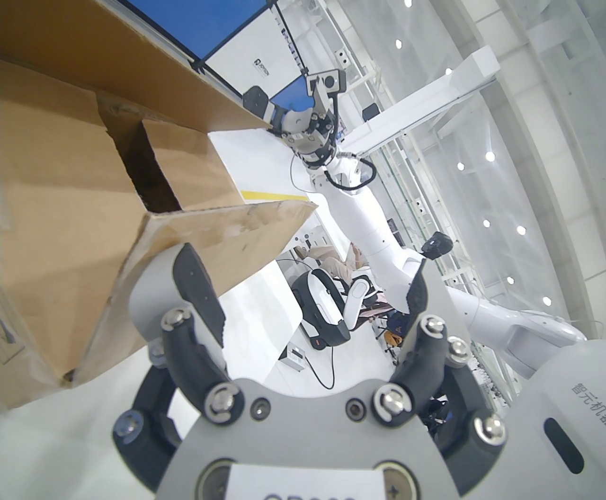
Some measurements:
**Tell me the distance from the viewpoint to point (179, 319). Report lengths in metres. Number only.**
0.076

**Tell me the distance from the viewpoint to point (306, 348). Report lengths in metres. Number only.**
1.949

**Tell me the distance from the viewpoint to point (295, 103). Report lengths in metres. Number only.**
4.042

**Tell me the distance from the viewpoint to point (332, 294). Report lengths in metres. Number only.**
2.234

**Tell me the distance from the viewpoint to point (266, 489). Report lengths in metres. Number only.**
0.045

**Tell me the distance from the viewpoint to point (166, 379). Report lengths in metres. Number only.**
0.077

